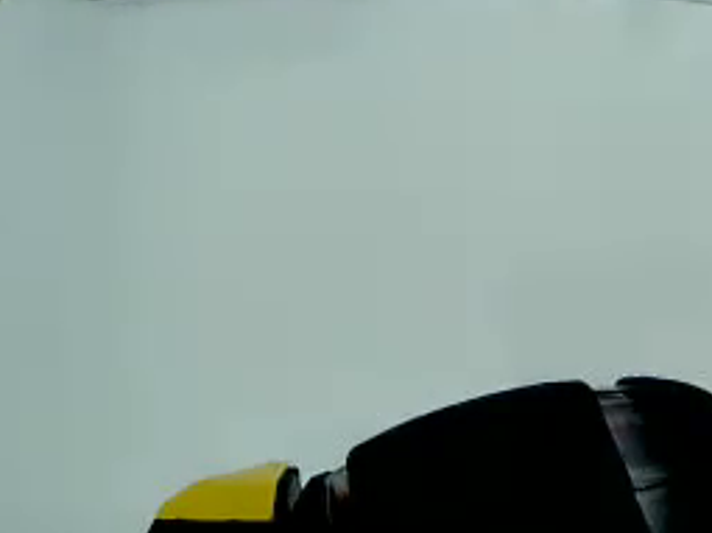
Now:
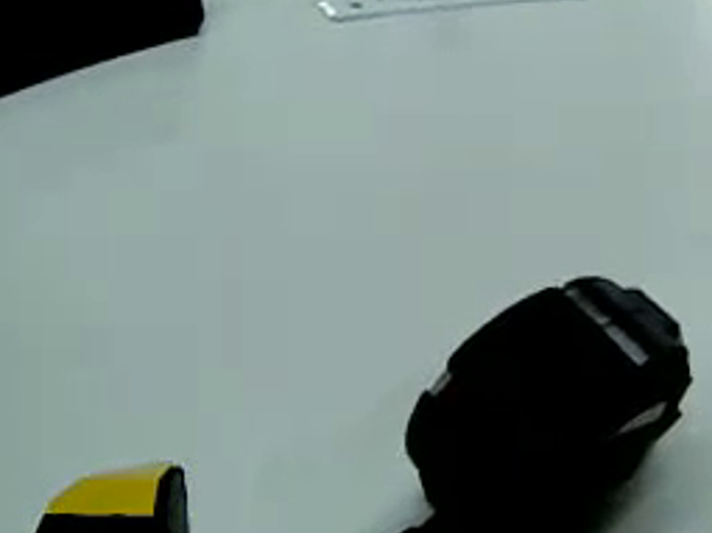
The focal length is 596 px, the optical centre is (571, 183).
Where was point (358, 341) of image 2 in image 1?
[378, 335]
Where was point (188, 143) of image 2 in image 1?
[300, 67]
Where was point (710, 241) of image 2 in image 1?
out of view
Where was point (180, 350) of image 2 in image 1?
[178, 278]
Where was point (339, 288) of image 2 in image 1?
[386, 264]
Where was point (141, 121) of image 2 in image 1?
[263, 35]
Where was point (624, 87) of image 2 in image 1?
out of view
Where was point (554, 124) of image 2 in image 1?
out of view
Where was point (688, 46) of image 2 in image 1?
out of view
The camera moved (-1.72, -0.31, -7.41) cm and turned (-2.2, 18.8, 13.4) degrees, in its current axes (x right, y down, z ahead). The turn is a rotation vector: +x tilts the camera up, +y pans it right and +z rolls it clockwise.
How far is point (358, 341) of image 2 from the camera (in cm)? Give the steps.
Match in image 1: (378, 335)
Lens distortion: too large to triangulate
Estimated depth: about 22.9 cm
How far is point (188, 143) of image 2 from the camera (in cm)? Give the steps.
Match in image 1: (300, 67)
Lens distortion: too large to triangulate
Estimated depth: about 30.4 cm
